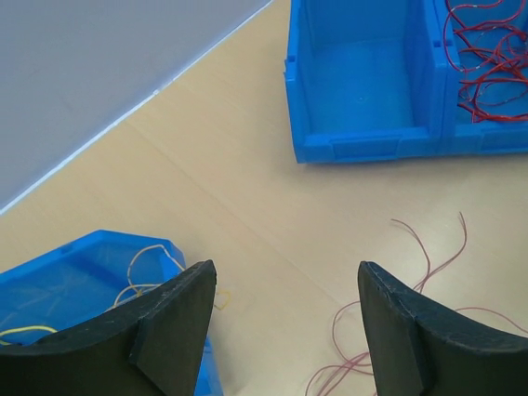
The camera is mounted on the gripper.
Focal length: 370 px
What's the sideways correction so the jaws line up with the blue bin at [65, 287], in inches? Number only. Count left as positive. 8.2
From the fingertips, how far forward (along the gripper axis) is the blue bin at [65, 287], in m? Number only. 0.084
